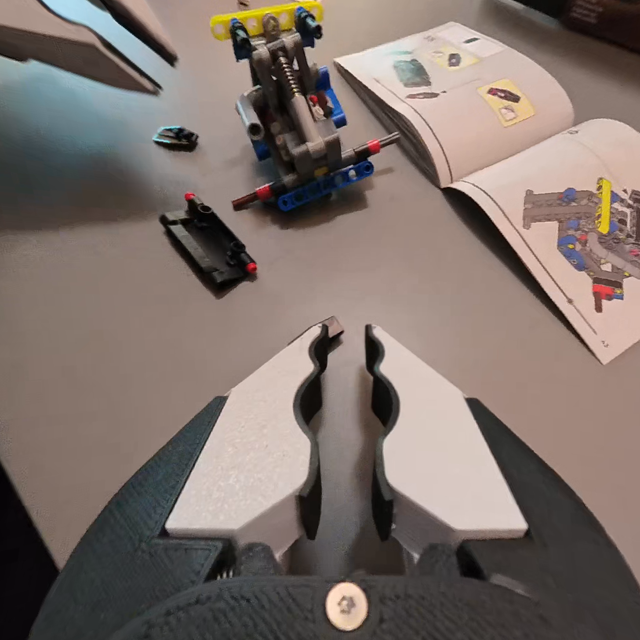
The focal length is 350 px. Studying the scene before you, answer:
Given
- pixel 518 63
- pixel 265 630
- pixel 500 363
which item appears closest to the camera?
pixel 265 630

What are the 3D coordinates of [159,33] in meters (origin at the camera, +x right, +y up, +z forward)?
(-0.068, 0.122, 0.176)

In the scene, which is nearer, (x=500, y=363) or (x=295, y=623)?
(x=295, y=623)

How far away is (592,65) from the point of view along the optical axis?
0.866 feet

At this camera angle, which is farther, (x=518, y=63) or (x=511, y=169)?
(x=518, y=63)

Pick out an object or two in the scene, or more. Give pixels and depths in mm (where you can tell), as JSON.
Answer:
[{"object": "black panel", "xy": [208, 239], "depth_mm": 207}, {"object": "brick model", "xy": [290, 120]}, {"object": "open booklet", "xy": [518, 157], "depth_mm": 212}]

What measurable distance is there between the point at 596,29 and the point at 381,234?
24.5 cm

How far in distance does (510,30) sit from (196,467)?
371 millimetres

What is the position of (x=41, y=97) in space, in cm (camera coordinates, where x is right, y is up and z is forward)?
(-18.4, 14.5, 27.1)

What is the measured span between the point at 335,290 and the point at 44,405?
0.484 feet

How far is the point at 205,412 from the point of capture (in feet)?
0.291

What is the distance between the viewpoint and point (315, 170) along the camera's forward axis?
196mm

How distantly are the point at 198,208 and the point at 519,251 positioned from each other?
0.567ft

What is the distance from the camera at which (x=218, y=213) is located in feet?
0.716

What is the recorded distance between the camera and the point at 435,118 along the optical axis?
222mm

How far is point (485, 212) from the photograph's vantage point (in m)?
0.191

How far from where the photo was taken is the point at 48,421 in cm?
16.6

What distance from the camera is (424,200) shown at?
21.5cm
